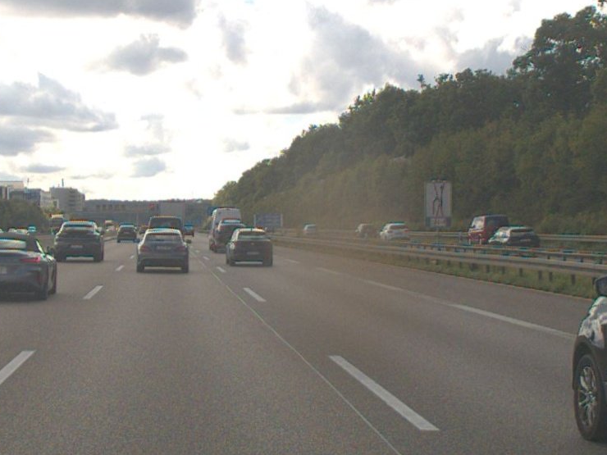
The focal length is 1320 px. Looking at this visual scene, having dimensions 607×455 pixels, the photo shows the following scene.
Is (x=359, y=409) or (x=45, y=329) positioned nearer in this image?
(x=359, y=409)

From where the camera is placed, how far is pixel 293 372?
46.9 feet

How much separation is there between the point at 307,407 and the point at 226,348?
5.69m

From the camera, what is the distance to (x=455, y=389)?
13.0 m

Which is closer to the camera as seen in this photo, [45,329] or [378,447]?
[378,447]

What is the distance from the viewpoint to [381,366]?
14.9 m

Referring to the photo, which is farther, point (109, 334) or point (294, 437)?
point (109, 334)

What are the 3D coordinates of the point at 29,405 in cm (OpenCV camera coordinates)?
(-234, 145, 1117)

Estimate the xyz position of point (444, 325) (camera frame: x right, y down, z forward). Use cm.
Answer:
(223, 148, 2133)

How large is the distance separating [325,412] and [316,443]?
1.46 metres

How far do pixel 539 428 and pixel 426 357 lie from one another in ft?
17.2

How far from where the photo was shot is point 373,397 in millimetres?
12245

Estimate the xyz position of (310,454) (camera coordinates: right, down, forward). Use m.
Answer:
(0.04, 1.49, 9.16)

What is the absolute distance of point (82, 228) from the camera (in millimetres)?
53970

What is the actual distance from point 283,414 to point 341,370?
3.28 m

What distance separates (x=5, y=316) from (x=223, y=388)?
10.3 metres

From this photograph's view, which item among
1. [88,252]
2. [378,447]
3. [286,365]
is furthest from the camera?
[88,252]

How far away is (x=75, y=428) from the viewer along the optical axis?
10040 millimetres

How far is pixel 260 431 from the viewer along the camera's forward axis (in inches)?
397

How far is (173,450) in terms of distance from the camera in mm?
9012

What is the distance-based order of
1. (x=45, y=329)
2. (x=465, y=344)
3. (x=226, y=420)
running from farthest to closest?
(x=45, y=329) > (x=465, y=344) > (x=226, y=420)

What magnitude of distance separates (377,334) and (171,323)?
347 centimetres

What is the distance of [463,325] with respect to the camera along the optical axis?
21286 millimetres
